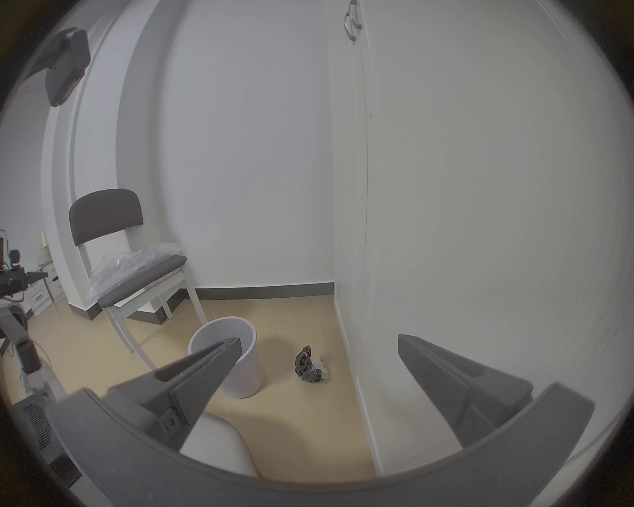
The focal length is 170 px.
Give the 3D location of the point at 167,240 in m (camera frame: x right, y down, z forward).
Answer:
(-0.964, -0.095, 0.886)

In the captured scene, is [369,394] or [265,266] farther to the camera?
[265,266]

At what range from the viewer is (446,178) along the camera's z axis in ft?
0.393

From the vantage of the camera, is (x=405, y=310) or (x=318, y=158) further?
(x=318, y=158)

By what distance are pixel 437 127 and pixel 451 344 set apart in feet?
0.655

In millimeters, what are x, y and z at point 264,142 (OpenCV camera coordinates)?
(-261, -575, 755)

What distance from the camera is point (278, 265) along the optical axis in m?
1.005

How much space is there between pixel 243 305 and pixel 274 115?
1109mm

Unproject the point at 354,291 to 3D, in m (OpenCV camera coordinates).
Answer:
(0.107, 0.101, 0.451)

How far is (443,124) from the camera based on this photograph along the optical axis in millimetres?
105

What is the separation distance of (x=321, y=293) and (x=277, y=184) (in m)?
0.705

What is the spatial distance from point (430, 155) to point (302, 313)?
0.936m

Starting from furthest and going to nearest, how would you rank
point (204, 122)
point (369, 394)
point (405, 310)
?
point (204, 122) → point (369, 394) → point (405, 310)

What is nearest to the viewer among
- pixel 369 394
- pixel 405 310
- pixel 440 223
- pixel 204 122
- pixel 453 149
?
pixel 453 149

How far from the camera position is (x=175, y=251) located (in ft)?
2.028

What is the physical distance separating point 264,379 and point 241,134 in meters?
1.140

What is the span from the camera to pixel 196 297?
683mm

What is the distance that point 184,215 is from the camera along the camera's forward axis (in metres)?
0.848

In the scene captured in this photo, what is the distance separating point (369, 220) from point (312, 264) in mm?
722

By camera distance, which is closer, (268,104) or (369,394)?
(369,394)

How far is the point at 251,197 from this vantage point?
2.800ft

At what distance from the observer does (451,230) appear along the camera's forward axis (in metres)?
0.123

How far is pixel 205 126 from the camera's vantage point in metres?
0.684
